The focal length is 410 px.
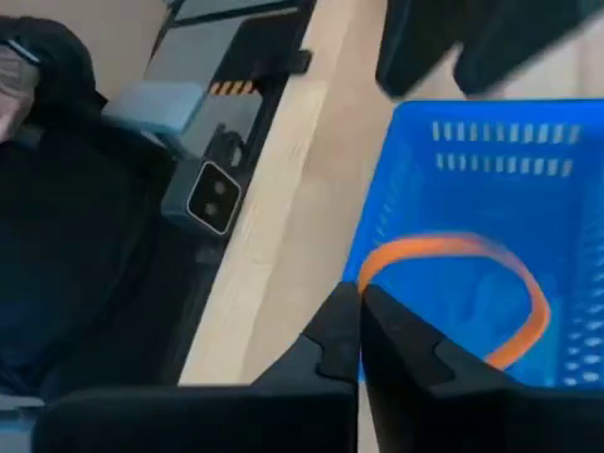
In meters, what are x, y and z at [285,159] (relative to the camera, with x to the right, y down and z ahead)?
(-0.013, -0.054, 0.329)

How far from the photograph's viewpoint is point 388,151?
0.727ft

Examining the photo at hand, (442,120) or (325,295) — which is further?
(325,295)

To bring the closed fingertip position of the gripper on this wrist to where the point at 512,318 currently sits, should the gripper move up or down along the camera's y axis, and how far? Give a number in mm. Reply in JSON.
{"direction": "down", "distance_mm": 30}

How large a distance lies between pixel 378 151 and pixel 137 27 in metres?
2.23

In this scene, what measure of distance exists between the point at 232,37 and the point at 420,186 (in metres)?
1.86

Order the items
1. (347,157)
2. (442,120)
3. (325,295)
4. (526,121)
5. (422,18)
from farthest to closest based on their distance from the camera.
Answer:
(347,157) → (325,295) → (442,120) → (526,121) → (422,18)

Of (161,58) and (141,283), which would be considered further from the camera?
(161,58)

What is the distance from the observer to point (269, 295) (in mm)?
278

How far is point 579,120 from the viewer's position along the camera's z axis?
19.2 cm

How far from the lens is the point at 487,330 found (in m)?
0.21

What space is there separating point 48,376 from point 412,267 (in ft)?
2.35

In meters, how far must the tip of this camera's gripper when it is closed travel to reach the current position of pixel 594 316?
0.12

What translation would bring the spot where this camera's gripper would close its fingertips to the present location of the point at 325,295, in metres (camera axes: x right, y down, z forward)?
(-0.001, 0.025, 0.153)

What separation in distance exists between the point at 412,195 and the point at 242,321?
0.456 ft

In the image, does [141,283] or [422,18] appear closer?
[422,18]

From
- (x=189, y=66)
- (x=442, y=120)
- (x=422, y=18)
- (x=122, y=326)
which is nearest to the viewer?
(x=422, y=18)

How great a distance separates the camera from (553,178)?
0.744 feet

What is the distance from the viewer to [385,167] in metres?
0.22

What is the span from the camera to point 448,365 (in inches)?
2.48

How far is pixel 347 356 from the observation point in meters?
0.07

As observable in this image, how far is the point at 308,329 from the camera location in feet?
0.25

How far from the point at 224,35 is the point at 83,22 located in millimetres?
630

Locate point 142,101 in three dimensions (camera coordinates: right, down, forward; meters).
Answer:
(-0.284, -0.224, 0.746)

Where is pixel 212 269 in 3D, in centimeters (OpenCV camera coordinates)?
(-6.7, 3.2, 31.0)

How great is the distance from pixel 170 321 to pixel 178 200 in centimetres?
9.1

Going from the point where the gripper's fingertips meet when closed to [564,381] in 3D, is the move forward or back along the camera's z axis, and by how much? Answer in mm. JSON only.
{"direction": "forward", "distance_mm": 72}
